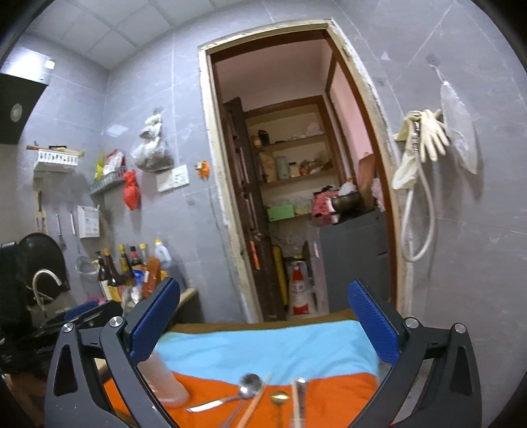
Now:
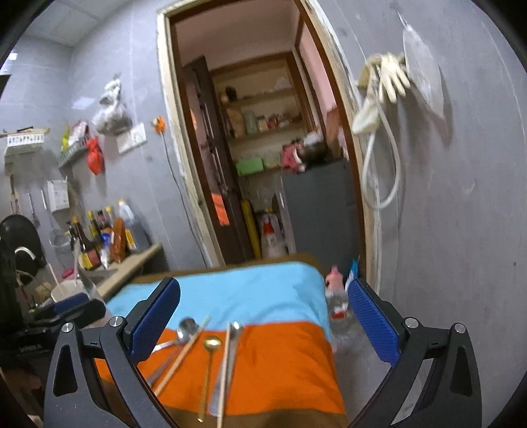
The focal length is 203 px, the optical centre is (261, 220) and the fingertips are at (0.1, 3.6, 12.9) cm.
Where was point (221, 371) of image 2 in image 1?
[293, 422]
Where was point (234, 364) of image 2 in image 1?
[305, 414]
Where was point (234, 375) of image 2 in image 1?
[307, 424]
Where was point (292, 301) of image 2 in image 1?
[352, 356]
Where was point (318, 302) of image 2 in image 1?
[371, 354]
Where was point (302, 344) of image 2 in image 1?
[364, 392]
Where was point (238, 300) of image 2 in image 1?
[300, 356]
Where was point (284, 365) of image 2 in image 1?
[352, 411]
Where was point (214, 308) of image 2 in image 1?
[275, 364]
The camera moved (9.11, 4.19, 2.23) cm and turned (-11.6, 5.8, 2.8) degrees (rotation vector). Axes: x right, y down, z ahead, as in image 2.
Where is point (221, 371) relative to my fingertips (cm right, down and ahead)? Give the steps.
In image 1: (293, 422)
Lens distortion: too large to triangulate
Estimated depth ~ 21.1 cm
Right of the camera ~ -5.3 cm
Down from the camera ~ 20.3 cm
Offset = (right, down, depth) - fingertips = (-5.3, 20.3, 21.1) - (0.1, 3.6, 12.9) = (-5.4, 16.7, 8.2) cm
Is that point where the fingertips would close? no
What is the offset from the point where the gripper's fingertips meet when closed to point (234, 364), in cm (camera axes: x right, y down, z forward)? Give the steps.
In image 1: (305, 414)
Lens distortion: too large to triangulate
Estimated depth ~ 22.3 cm
Right of the camera ~ -3.7 cm
Down from the camera ~ 19.6 cm
Offset = (right, down, depth) - fingertips = (-3.7, 19.6, 22.3) - (0.1, 3.6, 12.9) = (-3.8, 16.0, 9.4) cm
Is that point where the fingertips would close? no
